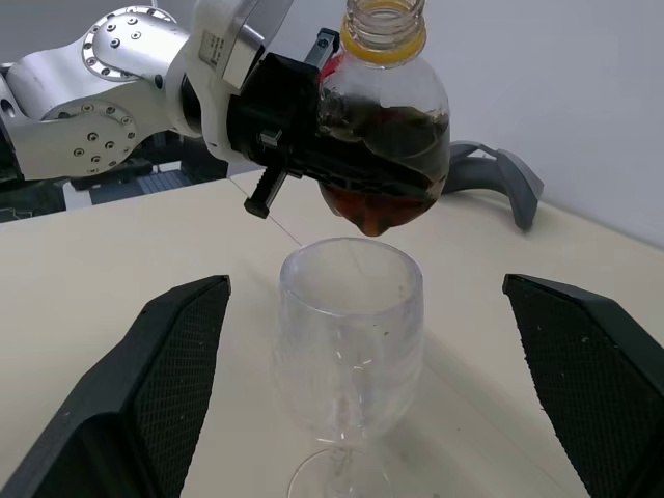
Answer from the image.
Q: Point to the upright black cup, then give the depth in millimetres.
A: I'd need a view that shows the upright black cup, and this one doesn't.
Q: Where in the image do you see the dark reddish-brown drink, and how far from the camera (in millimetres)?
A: (390, 215), 226 mm
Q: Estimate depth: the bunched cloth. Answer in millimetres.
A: I can't see the bunched cloth here.
